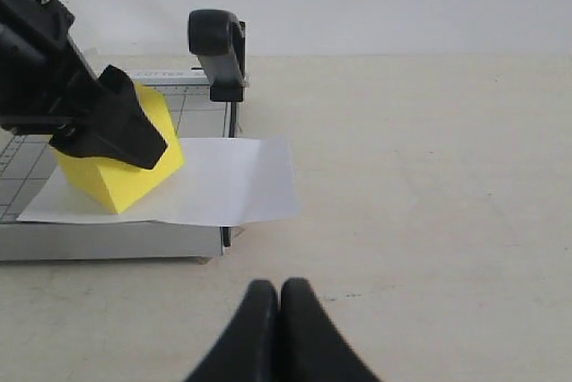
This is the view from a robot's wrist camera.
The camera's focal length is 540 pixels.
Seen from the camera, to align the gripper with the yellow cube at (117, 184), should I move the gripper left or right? Left
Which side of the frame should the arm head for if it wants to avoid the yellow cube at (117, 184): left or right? Right
